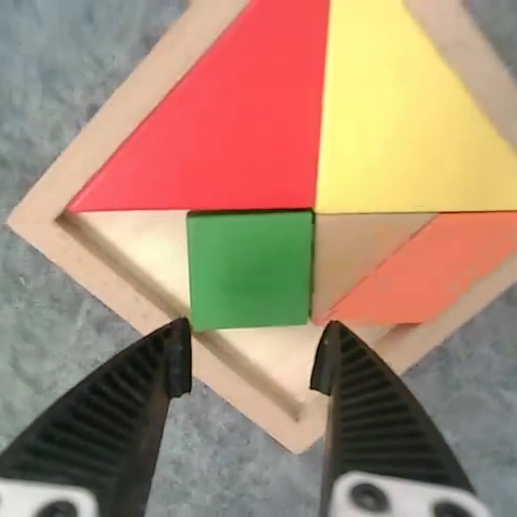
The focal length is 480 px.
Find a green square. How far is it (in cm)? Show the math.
Position in the image: (251, 270)
Endpoints: (190, 272), (313, 267)
Span in the image = sqrt((313 - 190)**2 + (272 - 267)**2) = 123 px
Physical span ~ 3.6 cm
Depth = focal length * physical span / span in the image = 480 * 3.6 / 123 = 14.0 cm
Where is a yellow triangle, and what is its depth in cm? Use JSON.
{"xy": [414, 120], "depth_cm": 12.9}
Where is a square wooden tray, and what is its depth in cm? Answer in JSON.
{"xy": [49, 228], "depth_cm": 13.6}
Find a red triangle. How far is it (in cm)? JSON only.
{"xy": [231, 120], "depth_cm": 12.7}
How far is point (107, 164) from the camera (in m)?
0.130
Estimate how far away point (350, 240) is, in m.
0.140
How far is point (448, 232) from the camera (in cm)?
14.1
